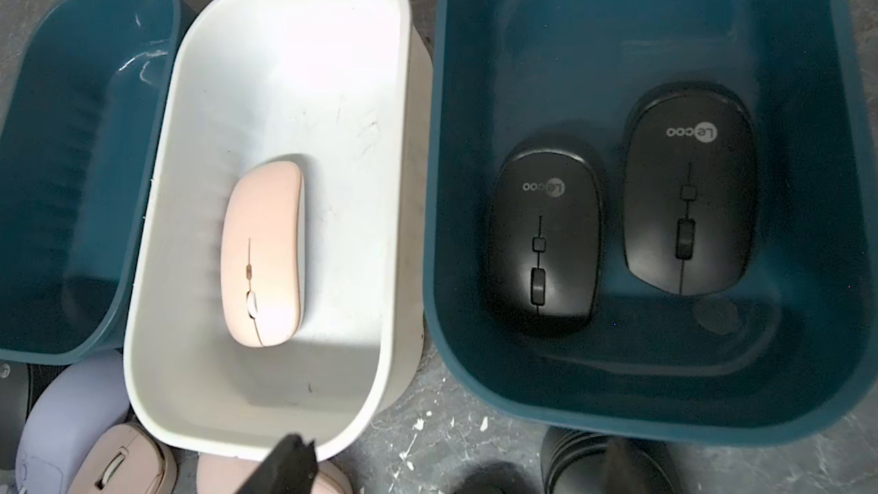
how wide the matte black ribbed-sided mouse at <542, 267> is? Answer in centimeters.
5.3 centimeters or so.
